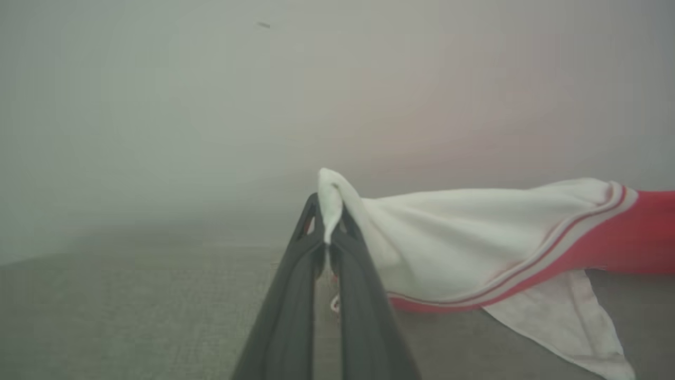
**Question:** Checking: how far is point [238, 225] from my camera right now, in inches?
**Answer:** 15.9

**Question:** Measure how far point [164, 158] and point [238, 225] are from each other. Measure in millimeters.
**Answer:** 140

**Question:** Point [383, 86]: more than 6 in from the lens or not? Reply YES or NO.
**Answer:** YES.

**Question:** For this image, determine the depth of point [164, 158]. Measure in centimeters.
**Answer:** 33.9

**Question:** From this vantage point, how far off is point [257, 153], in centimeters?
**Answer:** 32.9

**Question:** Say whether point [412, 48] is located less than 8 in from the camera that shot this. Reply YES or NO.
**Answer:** NO.

